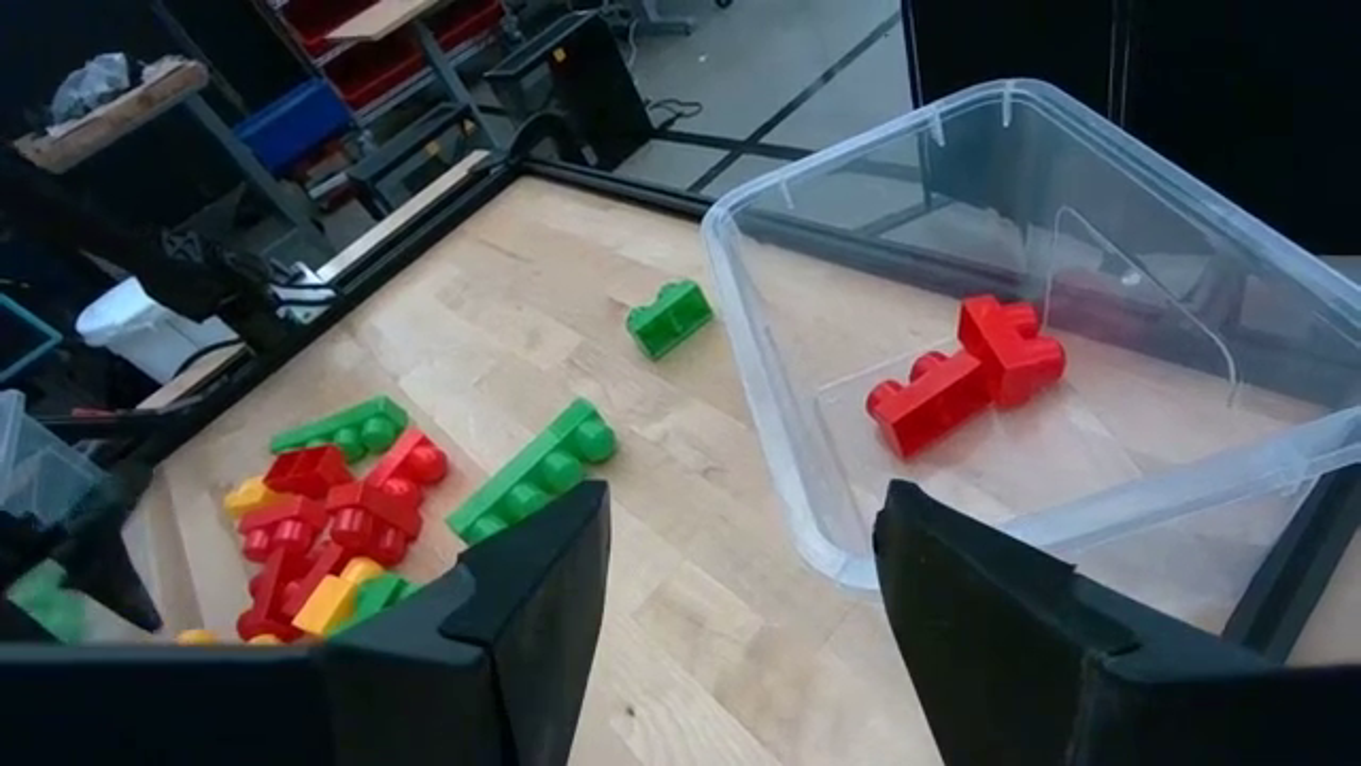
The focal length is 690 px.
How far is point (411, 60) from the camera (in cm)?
364.7
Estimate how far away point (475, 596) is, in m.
0.065
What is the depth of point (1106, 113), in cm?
127.4
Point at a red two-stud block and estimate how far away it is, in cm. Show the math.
Location: (309, 469)
Opposite edges: (264, 481), (346, 468)
Span in pixels = sqrt((346 - 264)^2 + (481 - 468)^2) = 83 px
Actual span: about 6.6 cm
Depth = focal length * actual span / span in pixels = 690 * 6.6 / 83 = 54.9 cm
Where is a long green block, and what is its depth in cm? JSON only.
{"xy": [362, 428], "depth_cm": 59.8}
